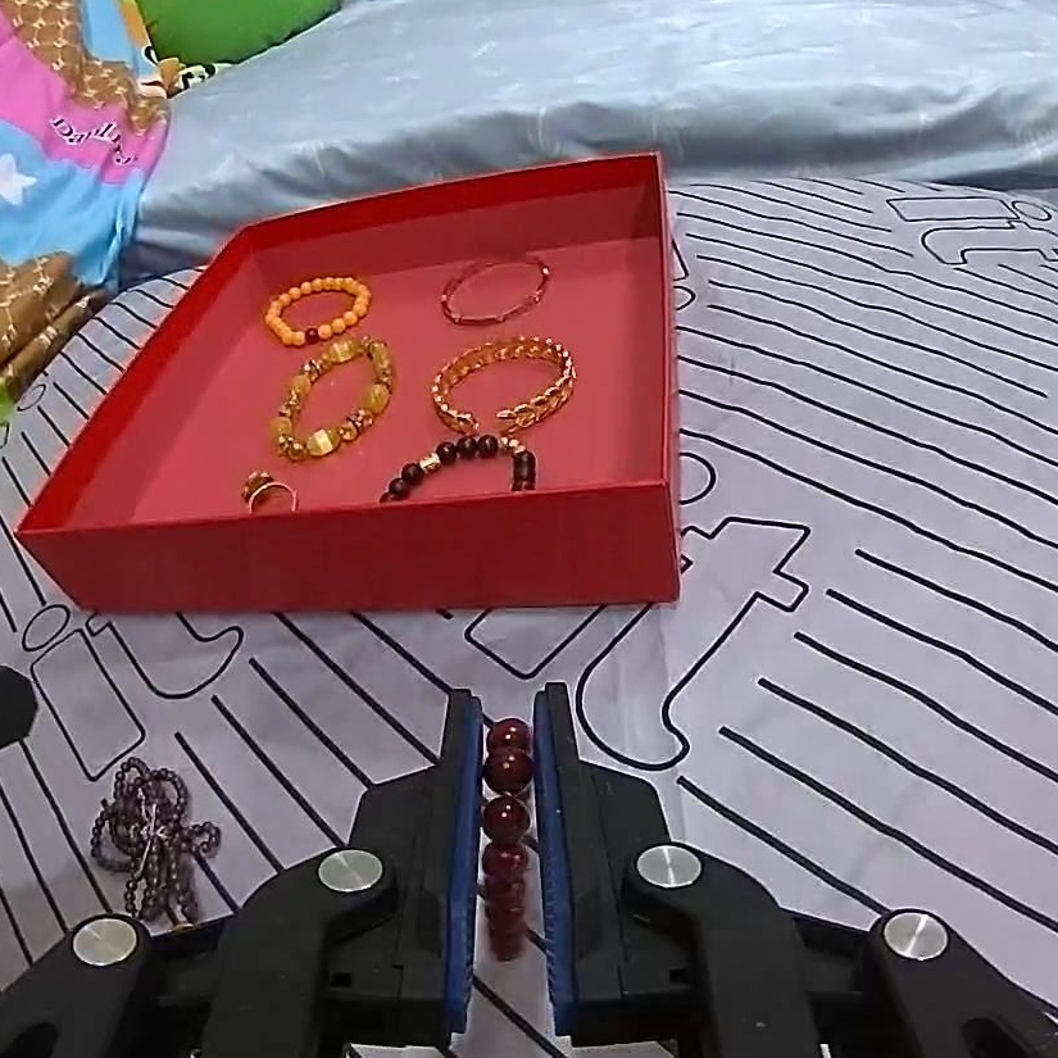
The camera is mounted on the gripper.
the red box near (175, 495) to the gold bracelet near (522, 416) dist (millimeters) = 159
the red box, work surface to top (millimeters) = 51
